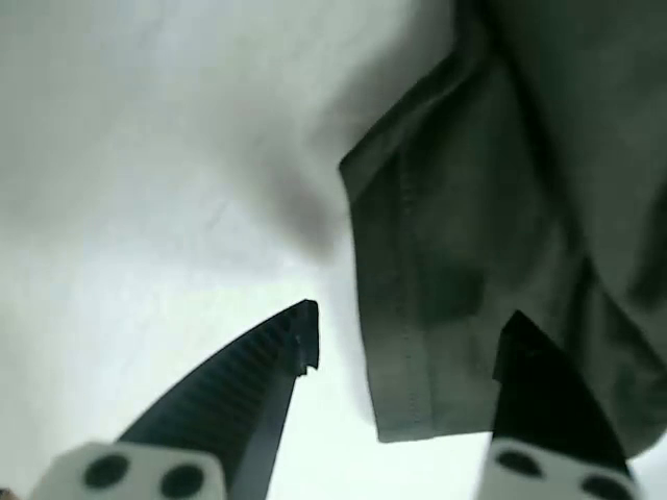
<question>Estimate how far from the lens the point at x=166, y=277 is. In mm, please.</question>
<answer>approximately 144 millimeters</answer>
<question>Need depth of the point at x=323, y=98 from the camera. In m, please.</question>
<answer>approximately 0.119 meters</answer>
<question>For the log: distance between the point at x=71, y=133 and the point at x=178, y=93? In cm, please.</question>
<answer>approximately 3.2 centimeters</answer>
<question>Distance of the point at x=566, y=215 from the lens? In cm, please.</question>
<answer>approximately 12.8 centimeters</answer>
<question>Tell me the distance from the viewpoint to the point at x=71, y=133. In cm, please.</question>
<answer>approximately 12.6 centimeters</answer>
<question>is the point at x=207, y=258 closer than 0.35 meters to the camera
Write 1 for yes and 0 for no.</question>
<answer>1</answer>
